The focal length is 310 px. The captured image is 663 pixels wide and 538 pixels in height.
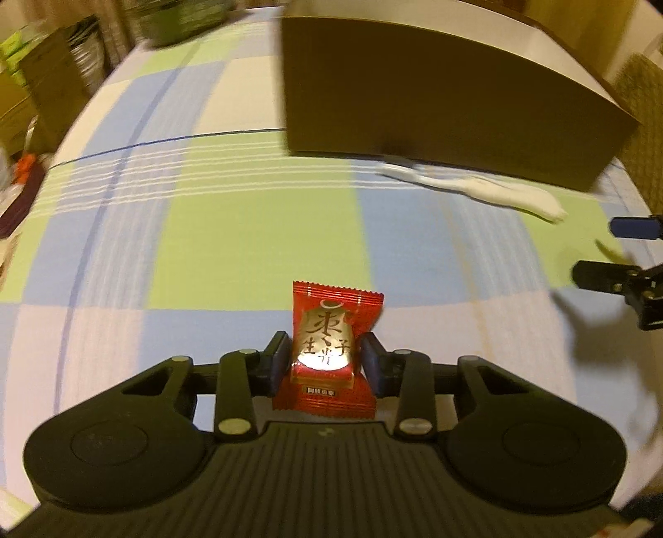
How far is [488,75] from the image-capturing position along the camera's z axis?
166 mm

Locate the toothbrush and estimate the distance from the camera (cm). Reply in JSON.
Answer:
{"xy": [489, 193], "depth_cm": 23.0}

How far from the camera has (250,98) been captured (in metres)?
0.292

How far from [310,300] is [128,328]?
12.6 centimetres

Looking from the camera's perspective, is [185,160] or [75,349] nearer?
[75,349]

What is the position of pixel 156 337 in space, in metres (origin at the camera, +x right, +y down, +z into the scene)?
(-0.107, 0.047, 0.170)

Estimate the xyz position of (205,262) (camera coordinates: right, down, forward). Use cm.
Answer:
(-8.2, 0.0, 19.9)

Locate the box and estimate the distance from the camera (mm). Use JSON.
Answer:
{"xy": [435, 108], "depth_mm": 199}

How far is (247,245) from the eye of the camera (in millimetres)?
206

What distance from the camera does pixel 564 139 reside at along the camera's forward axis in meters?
0.200

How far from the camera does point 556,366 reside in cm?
16.6

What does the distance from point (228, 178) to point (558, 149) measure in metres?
0.299

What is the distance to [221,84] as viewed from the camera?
0.308 m

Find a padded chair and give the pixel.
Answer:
[643,117]

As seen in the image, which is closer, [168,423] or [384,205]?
[168,423]

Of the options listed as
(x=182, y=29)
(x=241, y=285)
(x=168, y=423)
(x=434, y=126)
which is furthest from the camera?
(x=182, y=29)

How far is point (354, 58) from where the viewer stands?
0.556ft

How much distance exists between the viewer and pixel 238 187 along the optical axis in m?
0.232

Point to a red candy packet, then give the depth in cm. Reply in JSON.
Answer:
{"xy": [332, 352], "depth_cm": 13.8}

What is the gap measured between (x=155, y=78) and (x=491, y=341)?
1.591ft

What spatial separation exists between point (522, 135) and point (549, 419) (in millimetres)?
243
